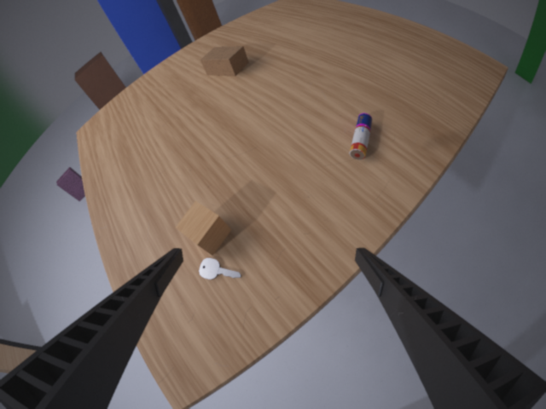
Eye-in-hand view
Input: Let me know the depth of the key at (215, 270).
Output: approx. 28.3 cm
Input: Let me know the depth of pixel (37, 331).
Output: approx. 127.9 cm
Input: Let me know the depth of the battery at (361, 136).
Output: approx. 30.6 cm
Input: Let me know the depth of the box at (224, 60).
Output: approx. 44.2 cm
Input: Let me know the depth of pixel (439, 84).
Output: approx. 35.4 cm
Input: Let me know the depth of pixel (500, 169).
Output: approx. 112.8 cm
